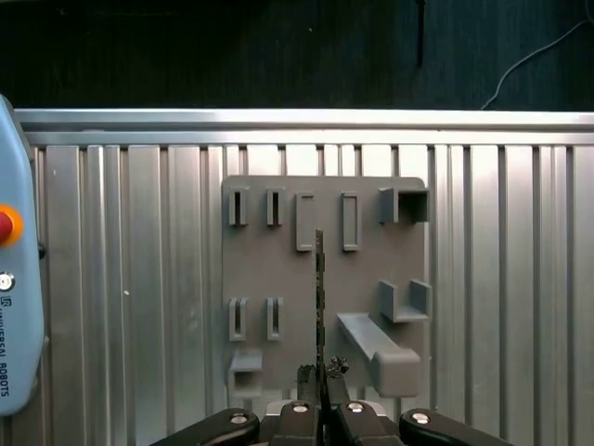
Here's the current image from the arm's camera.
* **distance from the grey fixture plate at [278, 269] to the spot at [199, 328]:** 101 millimetres
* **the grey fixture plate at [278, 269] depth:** 371 millimetres
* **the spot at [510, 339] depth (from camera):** 397 millimetres
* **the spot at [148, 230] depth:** 367 millimetres
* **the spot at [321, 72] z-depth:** 1198 millimetres
